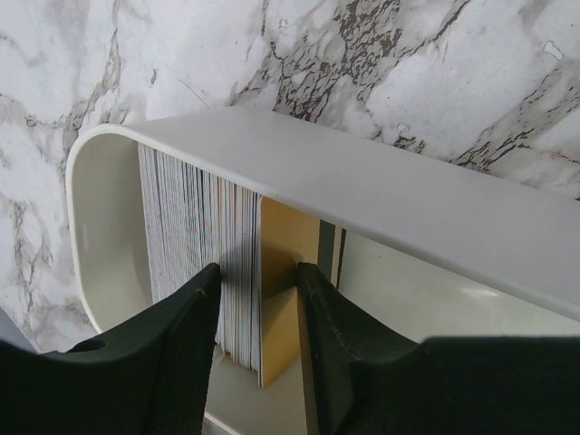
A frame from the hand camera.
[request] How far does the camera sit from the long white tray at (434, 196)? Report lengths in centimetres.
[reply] About 11.6 cm
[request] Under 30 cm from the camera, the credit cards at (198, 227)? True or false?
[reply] True
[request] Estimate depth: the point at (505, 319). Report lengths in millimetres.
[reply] About 161 mm
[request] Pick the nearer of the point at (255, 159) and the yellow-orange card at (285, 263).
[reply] The point at (255, 159)
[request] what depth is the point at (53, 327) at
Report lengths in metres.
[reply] About 0.367 m
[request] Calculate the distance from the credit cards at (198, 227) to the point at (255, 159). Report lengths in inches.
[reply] About 1.5 in
